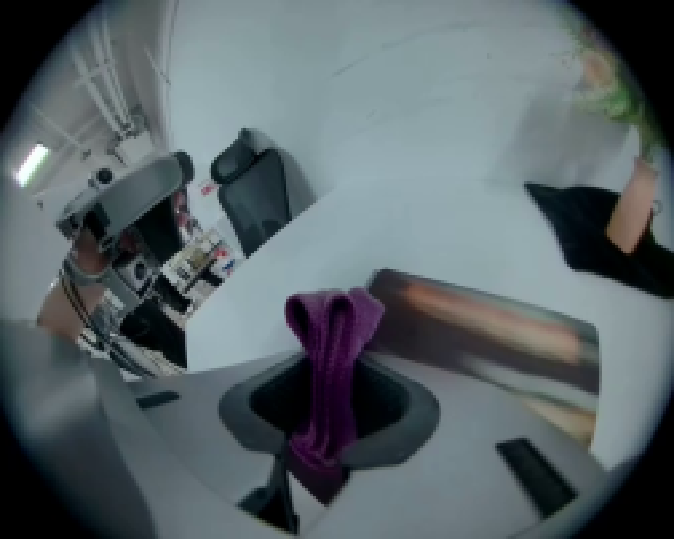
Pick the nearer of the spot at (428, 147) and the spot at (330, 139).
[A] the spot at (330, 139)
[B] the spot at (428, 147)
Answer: [B]
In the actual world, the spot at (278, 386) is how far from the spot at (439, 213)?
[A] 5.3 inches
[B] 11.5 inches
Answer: [B]
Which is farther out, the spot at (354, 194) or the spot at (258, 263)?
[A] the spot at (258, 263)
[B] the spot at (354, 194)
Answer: [B]
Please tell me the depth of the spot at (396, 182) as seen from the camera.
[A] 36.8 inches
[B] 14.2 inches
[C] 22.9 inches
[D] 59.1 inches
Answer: [B]
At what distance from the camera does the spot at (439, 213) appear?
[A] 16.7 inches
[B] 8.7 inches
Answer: [B]
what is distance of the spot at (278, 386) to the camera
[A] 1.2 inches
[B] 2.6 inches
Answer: [B]
